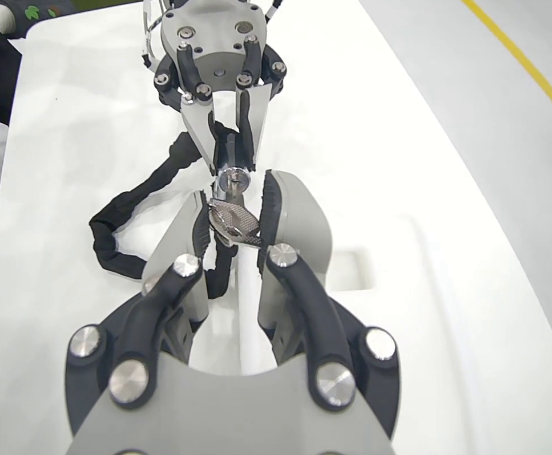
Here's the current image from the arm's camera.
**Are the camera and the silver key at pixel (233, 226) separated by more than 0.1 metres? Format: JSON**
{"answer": true}

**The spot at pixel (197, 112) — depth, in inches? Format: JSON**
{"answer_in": 6.2}

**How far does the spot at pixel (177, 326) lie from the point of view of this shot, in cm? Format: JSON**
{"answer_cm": 8.0}

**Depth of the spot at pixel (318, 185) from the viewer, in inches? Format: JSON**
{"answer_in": 13.5}

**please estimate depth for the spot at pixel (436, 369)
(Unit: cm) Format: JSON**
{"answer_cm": 26.5}

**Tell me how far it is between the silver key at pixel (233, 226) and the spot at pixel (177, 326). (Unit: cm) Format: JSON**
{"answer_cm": 6.3}

